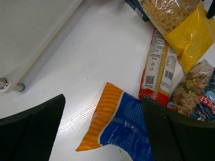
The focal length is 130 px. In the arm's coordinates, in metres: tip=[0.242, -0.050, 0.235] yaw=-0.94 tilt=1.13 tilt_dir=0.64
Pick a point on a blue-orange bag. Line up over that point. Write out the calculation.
Blue-orange bag: at (114, 127)
Where the gripper would land: (106, 106)
Gap right in the picture ≈ 0.019 m
Gap up in the picture ≈ -0.046 m
Picture right, in the arm's axes = (cos(yaw), sin(yaw)) = (cos(-0.94), sin(-0.94)) = (0.590, -0.808)
Picture up, in the arm's axes = (-sin(yaw), cos(yaw)) = (0.808, 0.590)
Move = gap right * picture right + gap up * picture up = 0.019 * (0.590, -0.808) + (-0.046) * (0.808, 0.590) = (-0.026, -0.042) m
Goal = tip + move = (0.242, -0.050) + (-0.026, -0.042) = (0.216, -0.092) m
Length of the move = sqrt((-0.026)^2 + (-0.042)^2) = 0.049 m
Lined up to begin with (within 0.02 m)? 0.049 >= 0.02, so no
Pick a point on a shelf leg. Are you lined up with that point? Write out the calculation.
Shelf leg: at (5, 84)
Where the gripper would land: (106, 106)
Gap right in the picture ≈ -0.243 m
Gap up in the picture ≈ 0.047 m
Picture right, in the arm's axes = (cos(yaw), sin(yaw)) = (cos(-0.94), sin(-0.94)) = (0.590, -0.808)
Picture up, in the arm's axes = (-sin(yaw), cos(yaw)) = (0.808, 0.590)
Move = gap right * picture right + gap up * picture up = -0.243 * (0.590, -0.808) + 0.047 * (0.808, 0.590) = (-0.105, 0.224) m
Goal = tip + move = (0.242, -0.050) + (-0.105, 0.224) = (0.137, 0.174) m
Length of the move = sqrt((-0.105)^2 + 0.224^2) = 0.247 m
Lined up (within 0.02 m)? 0.247 >= 0.02, so no
